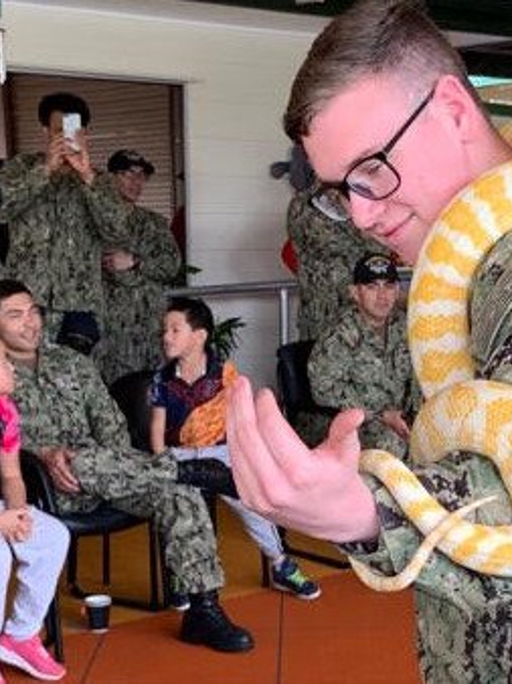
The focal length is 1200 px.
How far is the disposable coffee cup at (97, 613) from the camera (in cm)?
456.2
